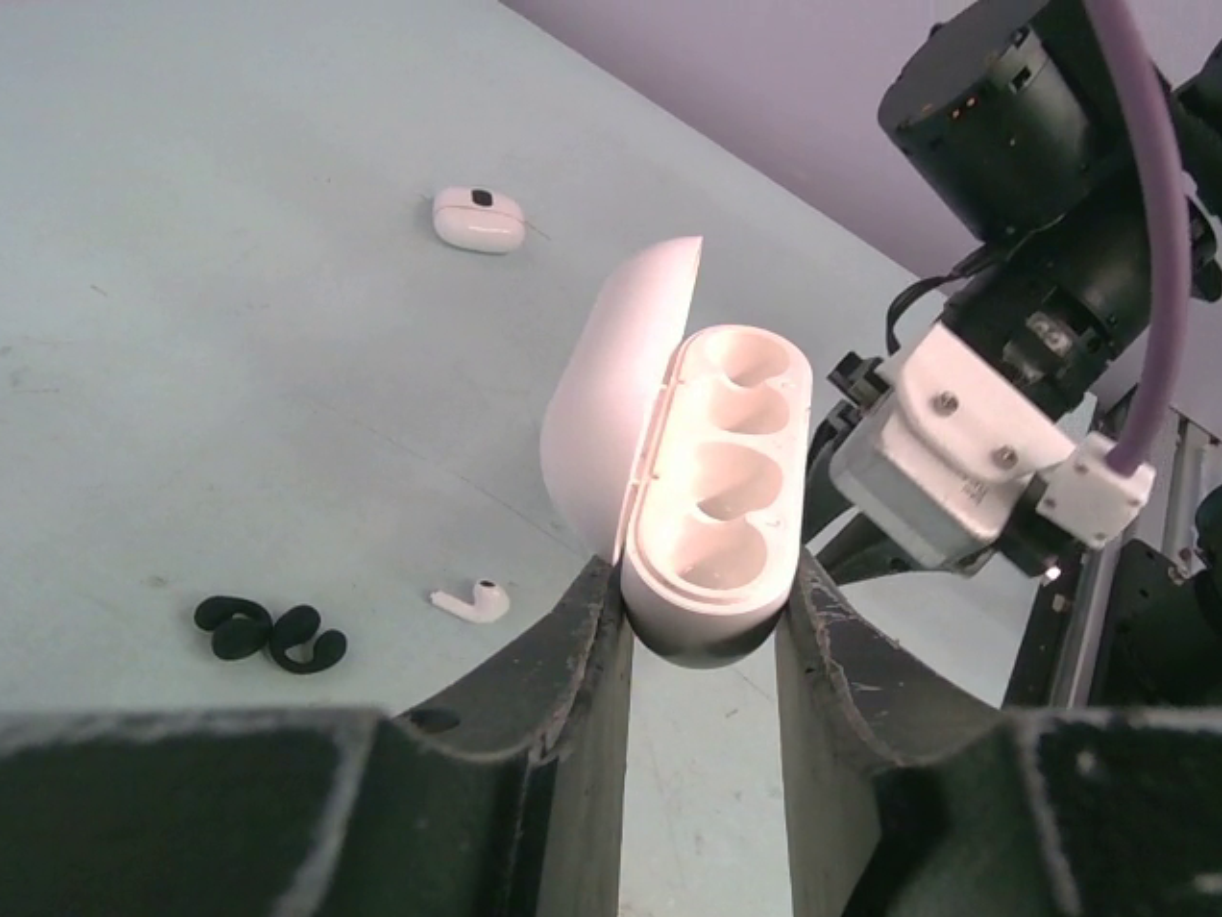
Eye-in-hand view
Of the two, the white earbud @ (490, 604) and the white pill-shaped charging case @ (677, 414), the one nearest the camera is the white pill-shaped charging case.
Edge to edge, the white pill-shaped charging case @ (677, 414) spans 4.0cm.
